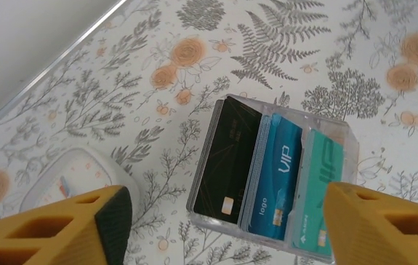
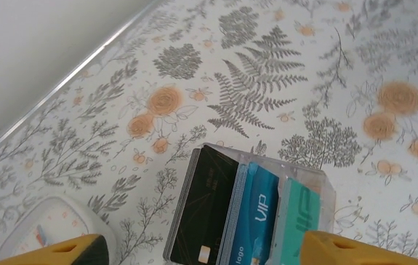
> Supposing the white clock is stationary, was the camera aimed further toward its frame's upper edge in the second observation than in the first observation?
yes
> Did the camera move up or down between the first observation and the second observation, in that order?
up
